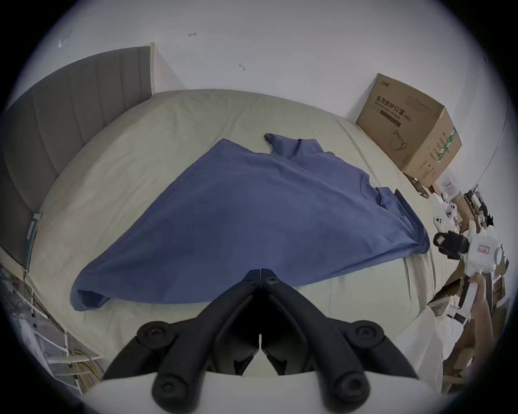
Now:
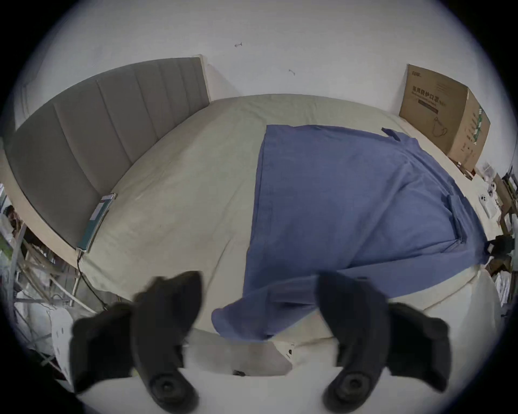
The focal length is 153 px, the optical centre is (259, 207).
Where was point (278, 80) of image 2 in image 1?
[226, 74]
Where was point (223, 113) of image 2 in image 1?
[149, 112]
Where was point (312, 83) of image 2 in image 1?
[262, 80]
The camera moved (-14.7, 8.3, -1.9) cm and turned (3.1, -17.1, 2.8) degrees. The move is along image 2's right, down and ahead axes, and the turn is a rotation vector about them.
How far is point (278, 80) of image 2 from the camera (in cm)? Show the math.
Match in image 1: (226, 74)
Lens distortion: too large to triangulate
Depth ≈ 77.8 cm
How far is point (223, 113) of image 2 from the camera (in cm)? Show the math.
Match in image 1: (149, 112)
Lens distortion: too large to triangulate
Depth ≈ 57.9 cm
